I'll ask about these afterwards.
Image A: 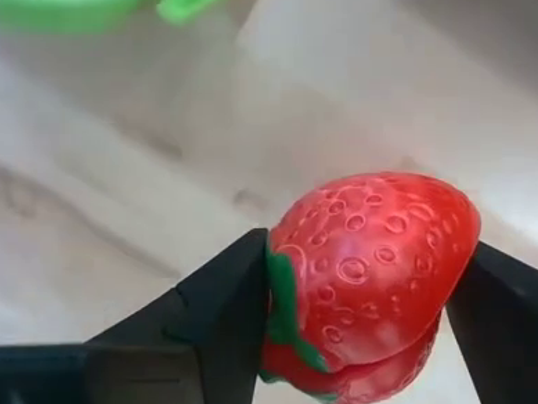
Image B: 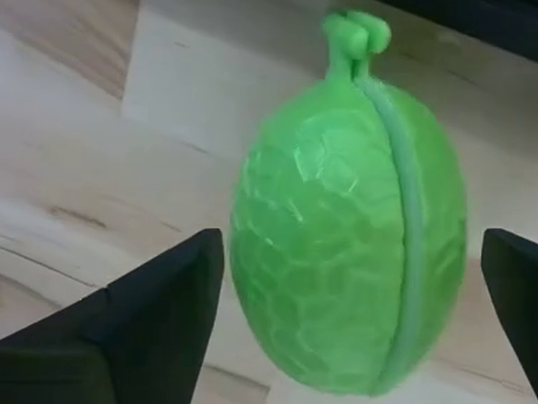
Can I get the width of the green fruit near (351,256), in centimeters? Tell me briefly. roughly 4.9 cm
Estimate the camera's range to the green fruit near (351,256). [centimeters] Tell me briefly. Around 8.6 cm.
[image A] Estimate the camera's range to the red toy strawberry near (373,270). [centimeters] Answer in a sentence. It's roughly 8.0 cm from the lens.
